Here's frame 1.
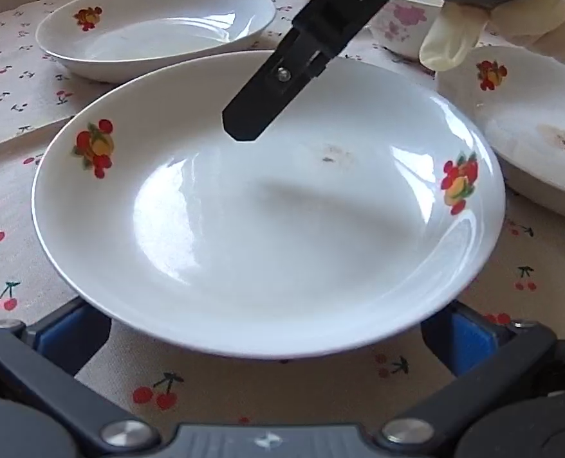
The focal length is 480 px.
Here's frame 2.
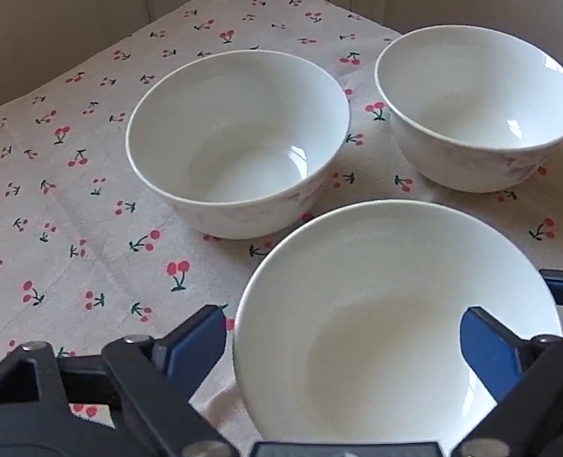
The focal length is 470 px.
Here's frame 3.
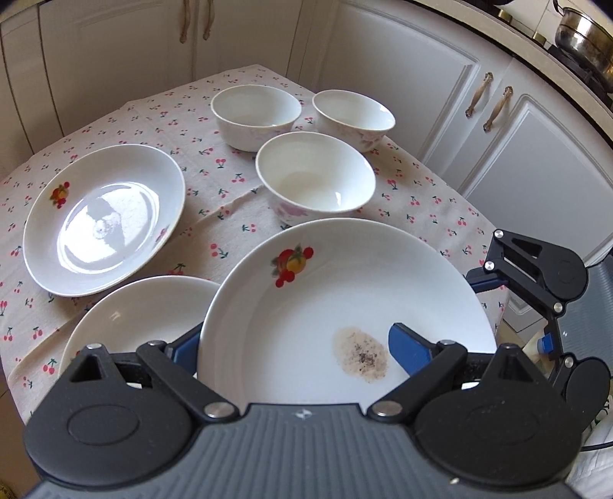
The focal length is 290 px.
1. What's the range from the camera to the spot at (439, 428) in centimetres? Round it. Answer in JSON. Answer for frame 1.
{"result_cm": 6}
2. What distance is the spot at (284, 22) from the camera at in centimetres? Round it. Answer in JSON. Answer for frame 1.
{"result_cm": 40}
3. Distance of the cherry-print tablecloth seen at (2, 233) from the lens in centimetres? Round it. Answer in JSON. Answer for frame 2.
{"result_cm": 26}
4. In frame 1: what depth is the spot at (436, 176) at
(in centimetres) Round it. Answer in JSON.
{"result_cm": 19}
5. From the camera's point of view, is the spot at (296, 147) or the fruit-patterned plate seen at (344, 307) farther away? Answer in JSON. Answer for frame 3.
{"result": "spot at (296, 147)"}
